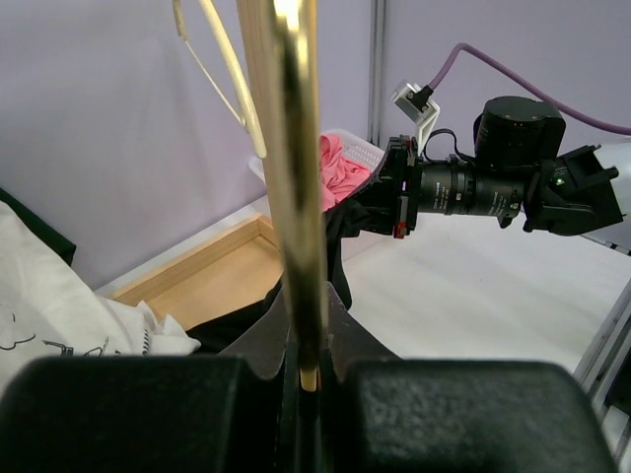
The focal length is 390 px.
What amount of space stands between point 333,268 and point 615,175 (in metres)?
0.278

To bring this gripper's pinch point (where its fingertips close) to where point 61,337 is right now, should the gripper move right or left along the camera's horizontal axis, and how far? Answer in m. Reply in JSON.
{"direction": "left", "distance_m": 0.325}

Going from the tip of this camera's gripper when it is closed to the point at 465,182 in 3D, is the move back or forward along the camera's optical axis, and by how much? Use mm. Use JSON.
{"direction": "forward", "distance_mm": 243}

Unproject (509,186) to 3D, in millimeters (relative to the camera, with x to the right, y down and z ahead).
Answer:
(194, -54, 385)

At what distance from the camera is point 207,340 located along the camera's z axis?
548 millimetres

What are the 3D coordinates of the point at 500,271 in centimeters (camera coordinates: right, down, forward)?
(33.8, 5.8, 70.6)

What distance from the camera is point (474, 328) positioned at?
61.8cm

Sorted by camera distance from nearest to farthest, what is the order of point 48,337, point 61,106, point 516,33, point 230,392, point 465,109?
point 230,392 → point 48,337 → point 61,106 → point 516,33 → point 465,109

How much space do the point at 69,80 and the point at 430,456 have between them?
0.691 m

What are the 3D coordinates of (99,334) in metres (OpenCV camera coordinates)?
(-0.284, 0.123, 0.497)

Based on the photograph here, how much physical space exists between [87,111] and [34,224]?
0.619 ft

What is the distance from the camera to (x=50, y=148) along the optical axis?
578 millimetres

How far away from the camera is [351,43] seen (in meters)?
0.919

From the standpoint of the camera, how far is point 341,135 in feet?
3.078

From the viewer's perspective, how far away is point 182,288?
2.349ft

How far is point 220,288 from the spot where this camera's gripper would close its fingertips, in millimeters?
593

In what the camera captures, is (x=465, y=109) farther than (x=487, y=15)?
Yes

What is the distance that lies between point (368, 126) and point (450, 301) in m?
0.631

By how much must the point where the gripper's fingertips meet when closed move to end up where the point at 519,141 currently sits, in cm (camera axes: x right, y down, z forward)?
(18.8, -11.0, 20.2)

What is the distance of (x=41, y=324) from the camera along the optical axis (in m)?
0.479

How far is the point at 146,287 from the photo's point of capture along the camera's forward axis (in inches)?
26.83

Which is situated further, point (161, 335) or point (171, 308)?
point (171, 308)

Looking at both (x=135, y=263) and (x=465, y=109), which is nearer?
(x=135, y=263)

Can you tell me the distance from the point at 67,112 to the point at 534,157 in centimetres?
63.1

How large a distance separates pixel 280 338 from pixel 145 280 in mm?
660

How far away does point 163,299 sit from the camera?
70.0cm

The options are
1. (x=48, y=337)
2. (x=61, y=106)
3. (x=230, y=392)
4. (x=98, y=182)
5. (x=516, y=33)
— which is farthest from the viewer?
(x=516, y=33)
